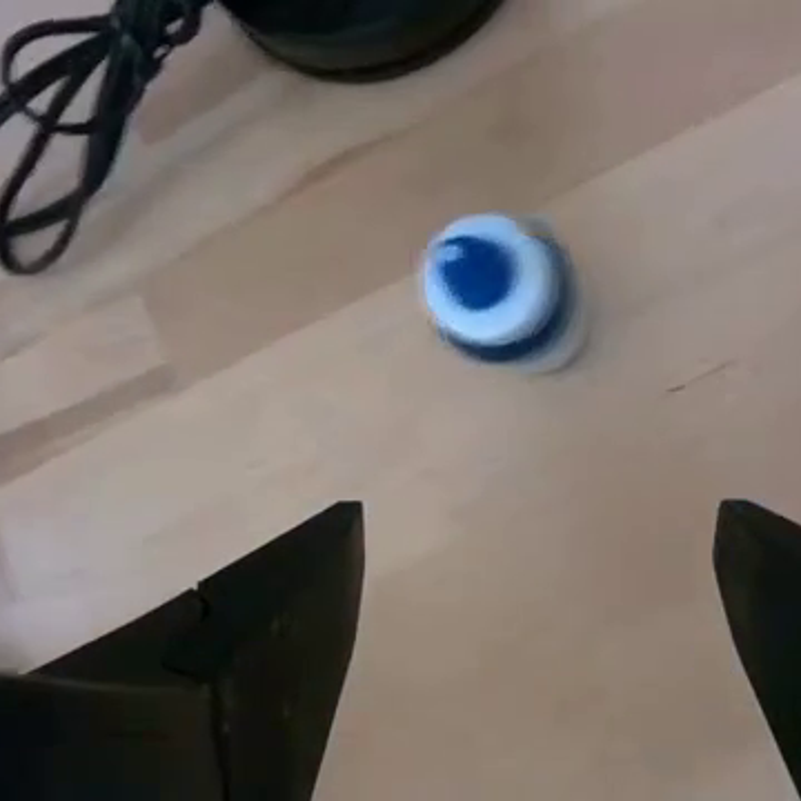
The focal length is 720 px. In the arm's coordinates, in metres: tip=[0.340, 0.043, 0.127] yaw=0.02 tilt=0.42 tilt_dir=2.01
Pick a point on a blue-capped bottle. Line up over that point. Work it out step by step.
Blue-capped bottle: pixel (495, 285)
Going straight down, the gripper lands at: (555, 479)
Offset right in the picture ~ -0.008 m
Offset up in the picture ~ 0.045 m
Picture right, in the arm's axes = (cos(yaw), sin(yaw)) = (cos(0.02), sin(0.02)) = (1.000, 0.020)
Picture up, in the arm's axes = (-sin(yaw), cos(yaw)) = (-0.020, 1.000)
Move = offset right * picture right + offset up * picture up = -0.008 * (1.000, 0.020) + 0.045 * (-0.020, 1.000) = (-0.009, 0.045) m
New position = tip + move = (0.340, 0.043) + (-0.009, 0.045) = (0.331, 0.088) m
Distance to move = sqrt((-0.009)**2 + 0.045**2) = 0.046 m
Lined up before the move (within 0.02 m)? 0.046 >= 0.02, so no
